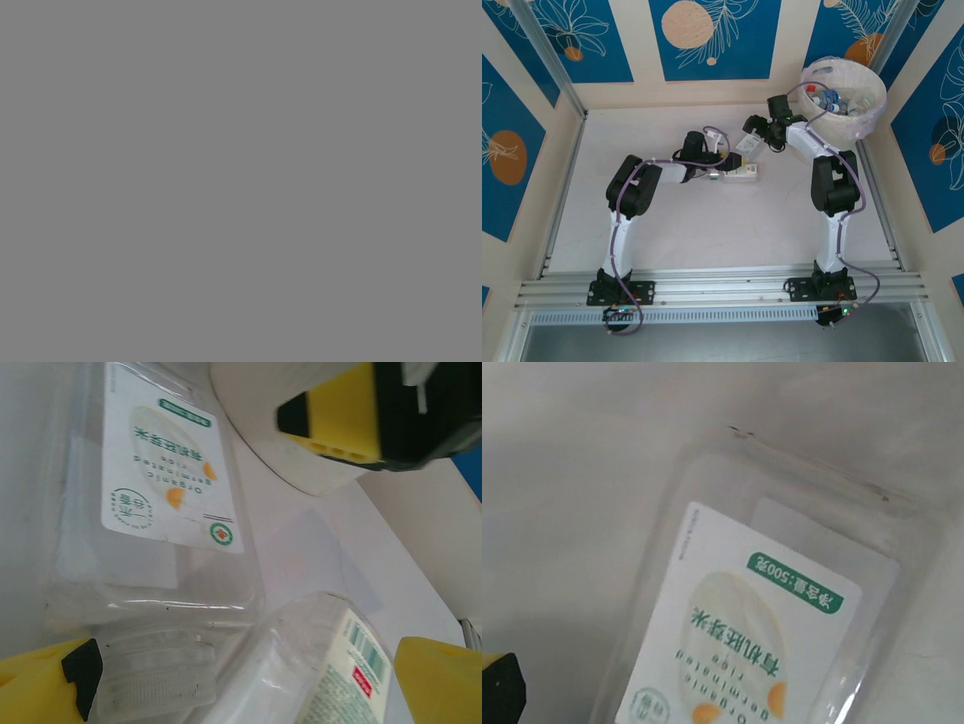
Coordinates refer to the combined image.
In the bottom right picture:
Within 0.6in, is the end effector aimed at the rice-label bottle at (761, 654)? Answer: No.
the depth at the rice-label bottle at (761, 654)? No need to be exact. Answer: Roughly 5in.
